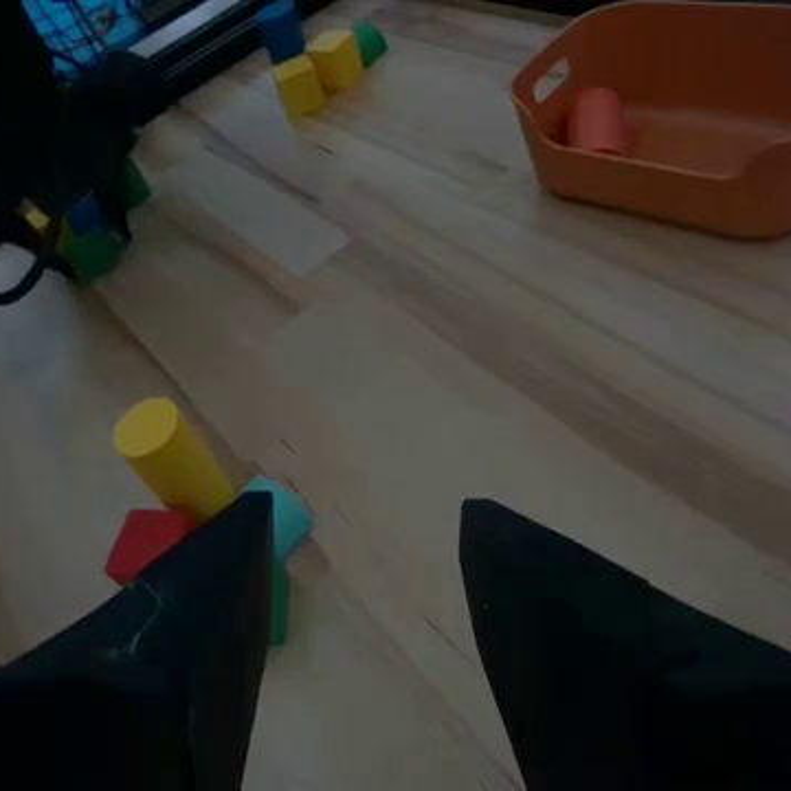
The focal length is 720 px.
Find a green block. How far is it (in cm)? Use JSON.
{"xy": [372, 42], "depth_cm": 56.3}
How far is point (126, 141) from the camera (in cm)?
45.0
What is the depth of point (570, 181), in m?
0.369
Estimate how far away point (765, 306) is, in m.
0.304
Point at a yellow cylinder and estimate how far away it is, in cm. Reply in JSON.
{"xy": [161, 449], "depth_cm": 28.1}
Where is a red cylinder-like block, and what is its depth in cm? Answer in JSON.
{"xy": [596, 113], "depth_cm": 37.7}
